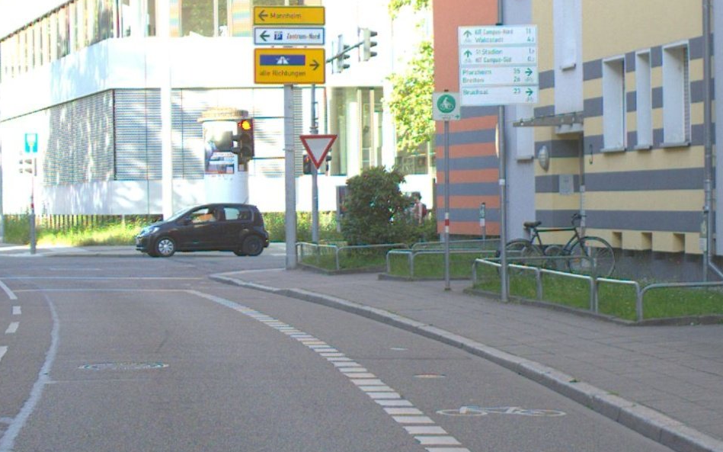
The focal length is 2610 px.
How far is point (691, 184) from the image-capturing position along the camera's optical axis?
35420 mm

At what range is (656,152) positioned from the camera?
122ft

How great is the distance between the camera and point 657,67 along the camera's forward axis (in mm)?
36909

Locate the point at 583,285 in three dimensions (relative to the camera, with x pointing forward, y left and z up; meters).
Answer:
(35.13, -2.97, -0.79)

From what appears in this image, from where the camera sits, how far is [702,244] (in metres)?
35.2

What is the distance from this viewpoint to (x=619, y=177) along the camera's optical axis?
39.1 metres

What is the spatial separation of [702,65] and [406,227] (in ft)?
52.5

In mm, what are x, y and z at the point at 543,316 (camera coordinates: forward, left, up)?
(29472, -2047, -1014)

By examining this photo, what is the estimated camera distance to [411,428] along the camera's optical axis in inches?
660

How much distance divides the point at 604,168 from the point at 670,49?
230 inches

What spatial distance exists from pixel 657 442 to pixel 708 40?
19.0 m

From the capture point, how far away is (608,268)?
3423cm

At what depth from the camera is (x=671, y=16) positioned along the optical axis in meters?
36.2

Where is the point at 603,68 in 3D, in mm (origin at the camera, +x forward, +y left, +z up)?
(40203, -3710, 2403)

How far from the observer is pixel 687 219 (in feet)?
117
